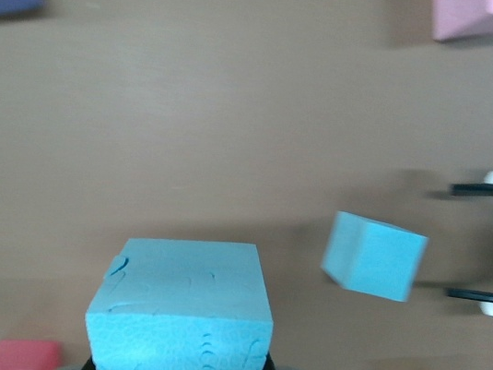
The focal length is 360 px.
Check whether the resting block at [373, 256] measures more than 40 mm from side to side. yes
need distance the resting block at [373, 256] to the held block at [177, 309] 240 mm
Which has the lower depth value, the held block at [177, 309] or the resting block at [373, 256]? the held block
